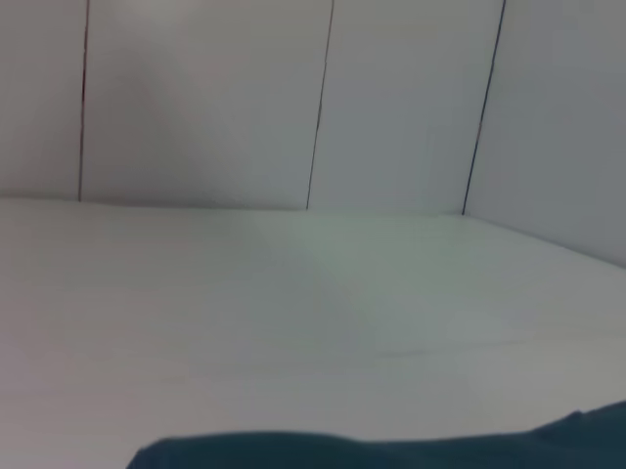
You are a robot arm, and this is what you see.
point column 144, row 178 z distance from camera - 976mm
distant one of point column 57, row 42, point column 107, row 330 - point column 57, row 42
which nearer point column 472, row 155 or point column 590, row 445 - point column 590, row 445
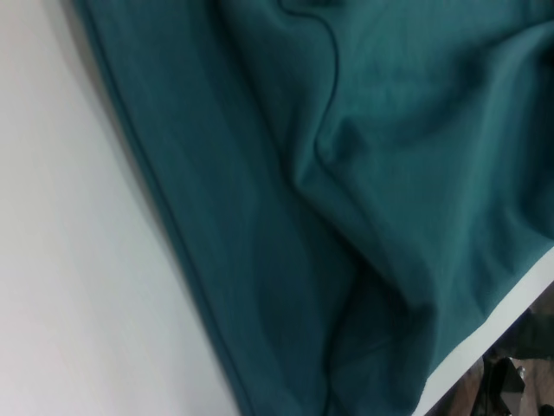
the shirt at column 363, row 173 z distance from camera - 214mm
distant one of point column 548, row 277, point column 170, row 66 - point column 548, row 277
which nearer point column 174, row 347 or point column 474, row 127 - point column 174, row 347
